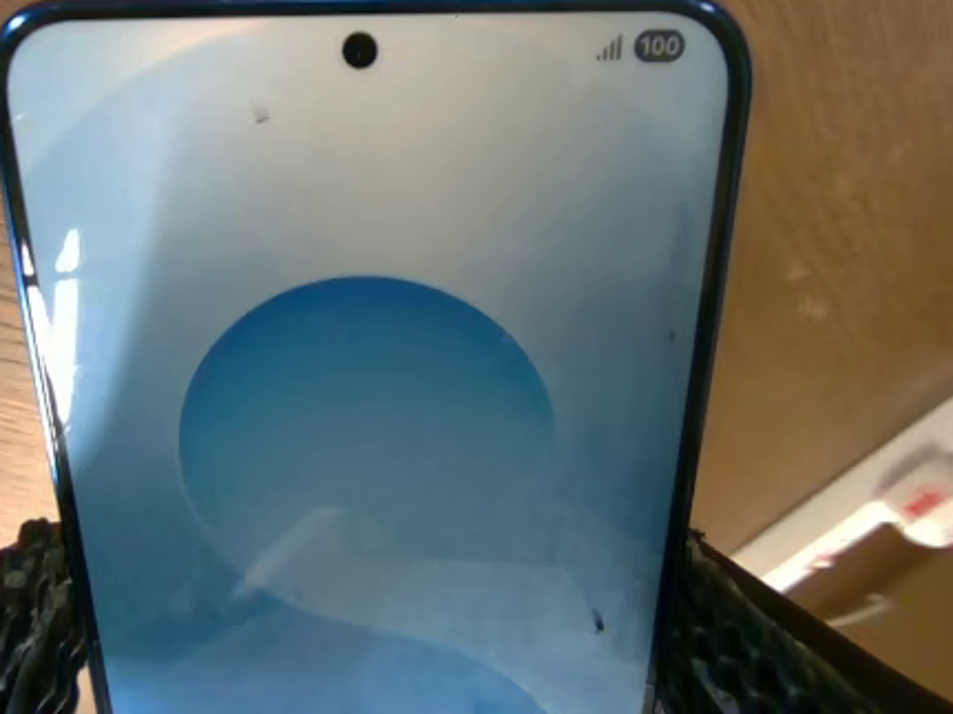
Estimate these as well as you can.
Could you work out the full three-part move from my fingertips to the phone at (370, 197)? Left by 0 in / up by 2 in / back by 0 in
